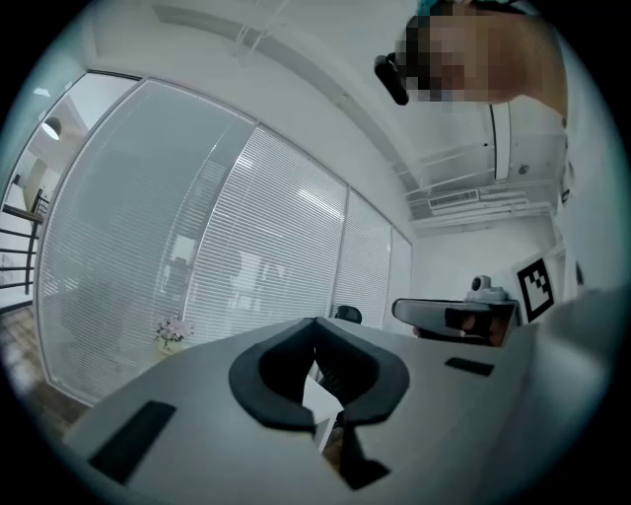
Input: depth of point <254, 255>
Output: 36.9 inches
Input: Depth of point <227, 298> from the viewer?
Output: 31.7 inches
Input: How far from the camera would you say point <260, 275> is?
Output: 37.4 inches
